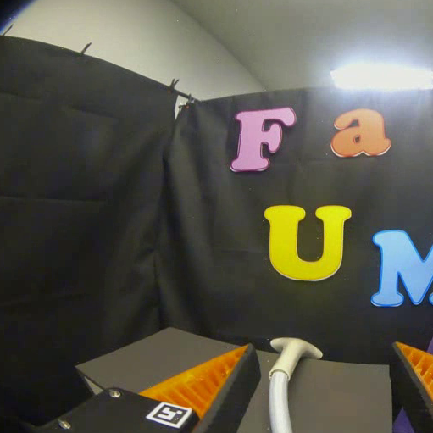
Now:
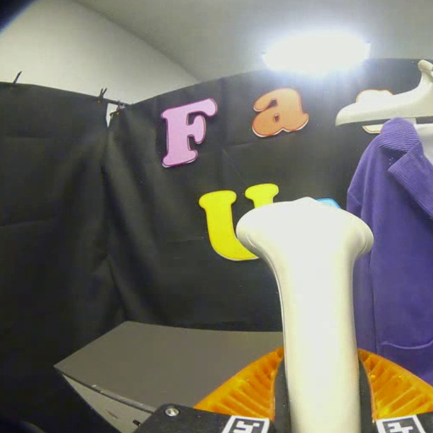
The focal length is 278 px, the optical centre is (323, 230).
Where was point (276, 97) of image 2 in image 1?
[358, 117]
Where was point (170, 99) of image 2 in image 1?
[246, 102]
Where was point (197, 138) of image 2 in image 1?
[272, 147]
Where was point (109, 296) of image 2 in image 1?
[148, 292]
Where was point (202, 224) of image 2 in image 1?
[264, 237]
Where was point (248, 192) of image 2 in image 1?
[319, 212]
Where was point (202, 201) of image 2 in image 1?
[268, 213]
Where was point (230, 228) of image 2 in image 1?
[294, 246]
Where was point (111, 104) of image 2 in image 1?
[181, 97]
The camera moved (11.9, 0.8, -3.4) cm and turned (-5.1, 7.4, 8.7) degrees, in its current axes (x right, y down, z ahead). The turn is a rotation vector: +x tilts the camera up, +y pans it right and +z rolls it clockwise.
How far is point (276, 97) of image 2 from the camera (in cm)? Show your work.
In image 1: (358, 117)
Lens distortion: too large to triangulate
Depth by eye ≈ 98.5 cm
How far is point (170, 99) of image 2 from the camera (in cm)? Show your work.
In image 1: (246, 102)
Lens distortion: too large to triangulate
Depth by eye ≈ 93.6 cm
